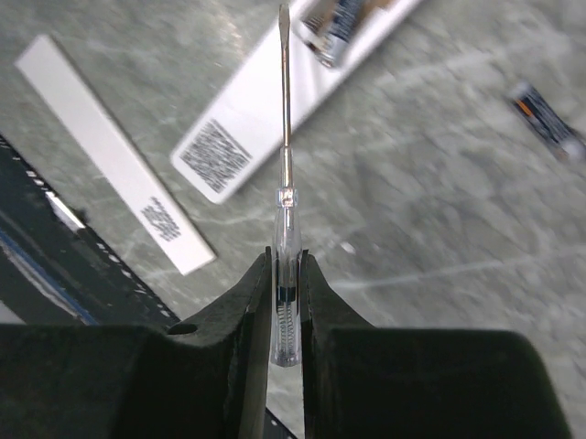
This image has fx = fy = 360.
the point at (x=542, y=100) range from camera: 14.9 cm
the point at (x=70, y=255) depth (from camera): 24.9 cm
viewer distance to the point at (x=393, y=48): 15.9 cm
